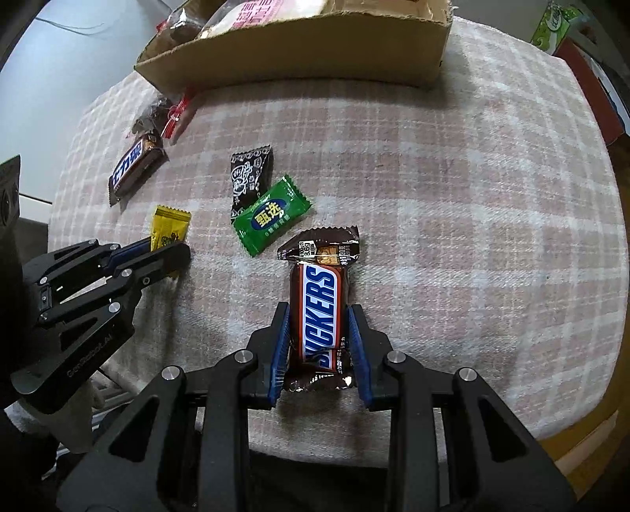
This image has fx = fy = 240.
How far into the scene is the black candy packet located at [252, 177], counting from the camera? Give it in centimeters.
About 14.0 centimeters.

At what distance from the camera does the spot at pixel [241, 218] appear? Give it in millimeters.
Its depth is about 138 millimeters.

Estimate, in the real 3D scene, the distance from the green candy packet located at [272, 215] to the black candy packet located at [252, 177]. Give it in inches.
Close to 1.1 inches.

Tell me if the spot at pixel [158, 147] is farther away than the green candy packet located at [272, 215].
yep

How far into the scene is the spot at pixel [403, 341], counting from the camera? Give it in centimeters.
Maybe 11.9 centimeters.

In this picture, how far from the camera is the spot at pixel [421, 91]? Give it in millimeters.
Maybe 136 millimeters.

